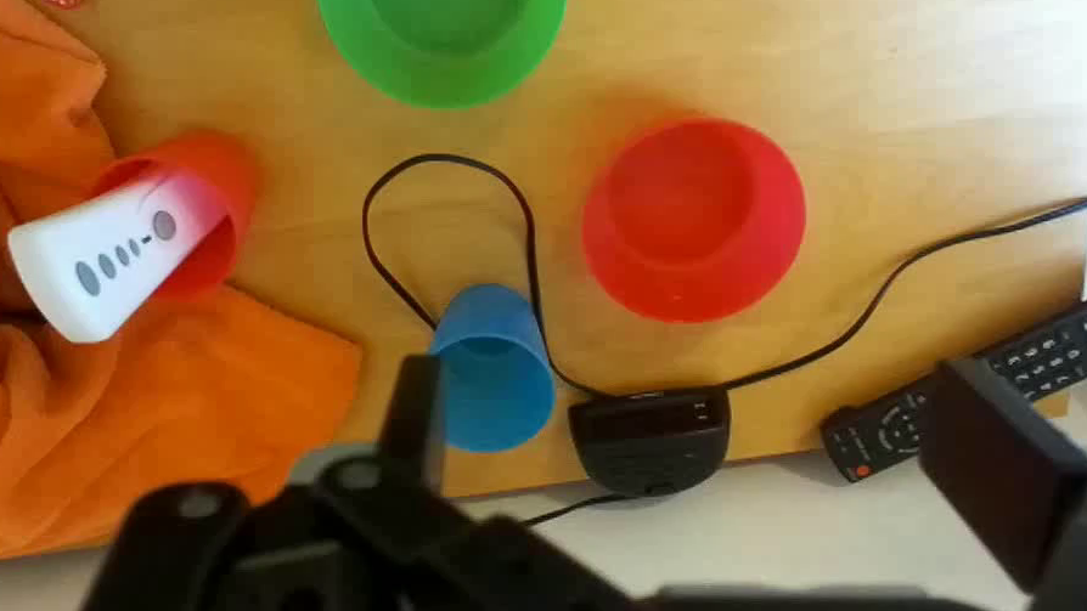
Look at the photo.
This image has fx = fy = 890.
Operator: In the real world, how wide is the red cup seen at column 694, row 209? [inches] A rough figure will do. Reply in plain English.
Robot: Something like 5 inches.
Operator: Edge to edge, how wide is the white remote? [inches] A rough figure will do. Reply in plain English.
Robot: About 2 inches.
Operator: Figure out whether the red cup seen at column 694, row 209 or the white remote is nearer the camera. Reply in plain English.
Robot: The nearer one is the white remote.
